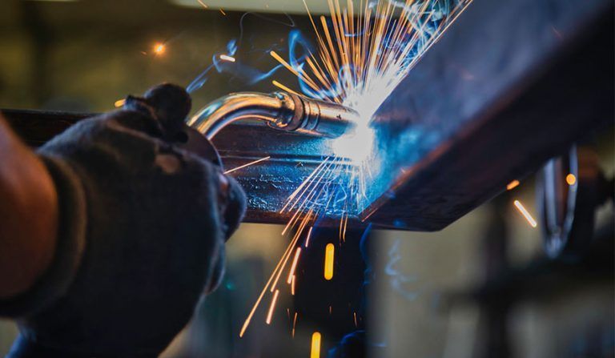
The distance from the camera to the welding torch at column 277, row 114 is 58.3 centimetres.
